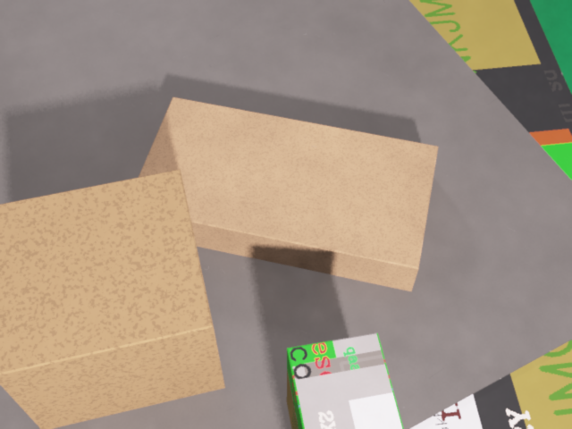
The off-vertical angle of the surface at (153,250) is 90°.
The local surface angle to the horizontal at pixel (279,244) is 89°.
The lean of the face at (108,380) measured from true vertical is 0°.
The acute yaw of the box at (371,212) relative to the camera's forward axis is 77°.
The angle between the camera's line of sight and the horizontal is 57°.
